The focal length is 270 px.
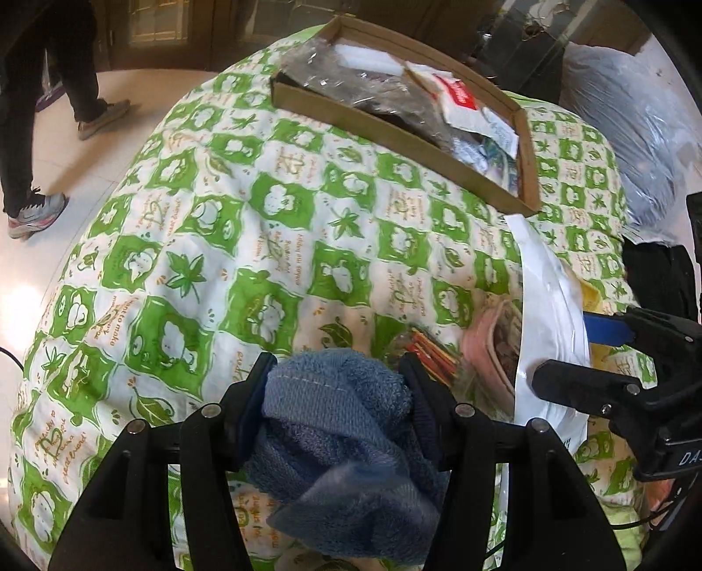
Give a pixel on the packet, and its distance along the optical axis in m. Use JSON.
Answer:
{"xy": [549, 308], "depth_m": 0.089}

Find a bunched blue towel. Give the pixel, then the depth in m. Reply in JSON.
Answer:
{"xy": [347, 439], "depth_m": 0.074}

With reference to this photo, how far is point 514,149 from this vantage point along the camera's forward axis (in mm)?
275

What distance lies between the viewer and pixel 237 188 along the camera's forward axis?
0.496 ft

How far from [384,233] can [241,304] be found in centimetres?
11.3

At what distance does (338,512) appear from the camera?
0.06 metres

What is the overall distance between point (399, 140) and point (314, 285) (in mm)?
161

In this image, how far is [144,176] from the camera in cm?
15.2

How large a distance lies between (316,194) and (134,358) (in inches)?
6.00

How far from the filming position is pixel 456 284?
20.2 cm

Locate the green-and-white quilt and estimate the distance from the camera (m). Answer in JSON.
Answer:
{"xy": [220, 242], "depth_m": 0.141}

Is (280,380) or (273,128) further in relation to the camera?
(273,128)

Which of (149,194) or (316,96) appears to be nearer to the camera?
(149,194)

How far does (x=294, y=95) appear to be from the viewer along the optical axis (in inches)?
7.57

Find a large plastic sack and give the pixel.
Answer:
[628,132]

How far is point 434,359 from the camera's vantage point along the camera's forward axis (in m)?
0.17

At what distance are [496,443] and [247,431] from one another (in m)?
0.07

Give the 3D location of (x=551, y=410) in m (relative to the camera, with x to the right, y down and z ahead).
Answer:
(0.096, 0.056, 0.085)

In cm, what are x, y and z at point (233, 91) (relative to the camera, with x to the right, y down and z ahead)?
(-10.8, -19.7, 20.2)

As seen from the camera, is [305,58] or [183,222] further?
[305,58]

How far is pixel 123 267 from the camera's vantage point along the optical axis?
12.0cm
